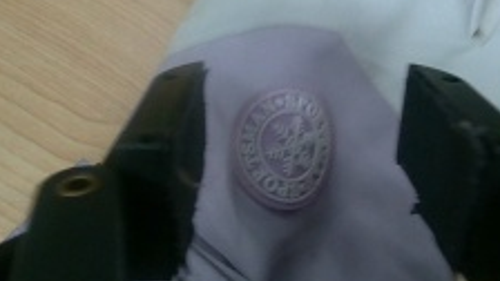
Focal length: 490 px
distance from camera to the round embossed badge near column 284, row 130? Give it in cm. roughly 10 centimetres
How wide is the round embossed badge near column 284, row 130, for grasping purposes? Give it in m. roughly 0.02 metres
